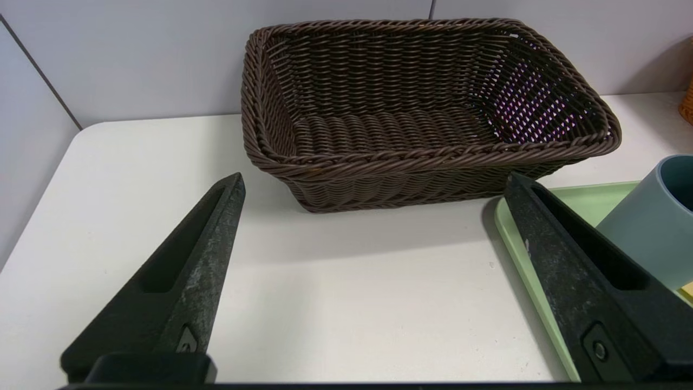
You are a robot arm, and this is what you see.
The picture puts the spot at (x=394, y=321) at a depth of 26.8 cm.
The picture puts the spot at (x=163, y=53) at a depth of 35.3 cm.
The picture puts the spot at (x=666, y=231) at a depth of 22.7 cm.
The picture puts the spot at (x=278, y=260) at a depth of 29.8 cm.
